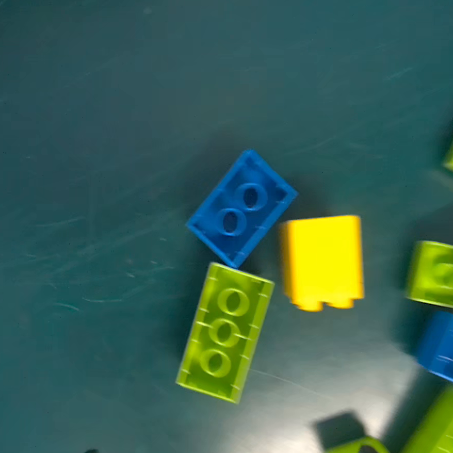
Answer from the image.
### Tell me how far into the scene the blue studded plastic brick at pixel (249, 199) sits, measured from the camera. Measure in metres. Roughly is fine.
Roughly 0.18 metres.

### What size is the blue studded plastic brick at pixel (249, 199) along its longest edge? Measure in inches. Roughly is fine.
Roughly 2 inches.

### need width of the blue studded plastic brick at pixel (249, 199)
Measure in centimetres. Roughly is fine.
Roughly 3 centimetres.

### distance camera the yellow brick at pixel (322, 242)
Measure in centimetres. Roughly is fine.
Roughly 17 centimetres.

